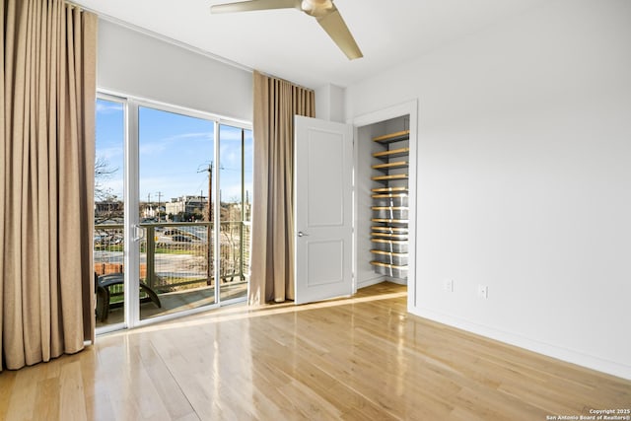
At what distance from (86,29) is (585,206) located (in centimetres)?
404

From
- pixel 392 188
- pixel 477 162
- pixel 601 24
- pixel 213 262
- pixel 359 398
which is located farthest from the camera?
pixel 392 188

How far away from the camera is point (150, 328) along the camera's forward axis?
9.43ft

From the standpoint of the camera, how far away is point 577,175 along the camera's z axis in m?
2.28

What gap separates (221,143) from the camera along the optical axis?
353 centimetres

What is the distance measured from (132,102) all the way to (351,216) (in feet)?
8.86

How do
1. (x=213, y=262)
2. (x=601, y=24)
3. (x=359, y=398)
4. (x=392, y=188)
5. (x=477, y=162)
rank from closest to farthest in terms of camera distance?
(x=359, y=398) → (x=601, y=24) → (x=477, y=162) → (x=213, y=262) → (x=392, y=188)

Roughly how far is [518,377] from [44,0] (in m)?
4.27

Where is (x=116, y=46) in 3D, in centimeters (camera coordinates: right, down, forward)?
(-172, -142, 269)

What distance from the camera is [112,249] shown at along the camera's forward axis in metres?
2.87

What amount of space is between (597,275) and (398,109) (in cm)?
232

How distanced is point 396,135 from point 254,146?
192 centimetres

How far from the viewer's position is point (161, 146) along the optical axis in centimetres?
309

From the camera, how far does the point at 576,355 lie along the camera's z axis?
7.46 feet

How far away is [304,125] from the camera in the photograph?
364cm

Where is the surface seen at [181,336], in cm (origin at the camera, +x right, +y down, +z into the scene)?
(-116, 110, 270)

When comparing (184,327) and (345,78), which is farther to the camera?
(345,78)

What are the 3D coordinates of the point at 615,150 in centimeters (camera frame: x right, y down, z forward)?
(206, -41, 213)

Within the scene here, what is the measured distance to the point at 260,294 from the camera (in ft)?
11.9

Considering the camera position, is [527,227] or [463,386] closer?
[463,386]

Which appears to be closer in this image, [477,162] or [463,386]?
[463,386]

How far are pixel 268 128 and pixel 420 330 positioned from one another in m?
2.71

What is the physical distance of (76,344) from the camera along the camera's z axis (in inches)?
92.9
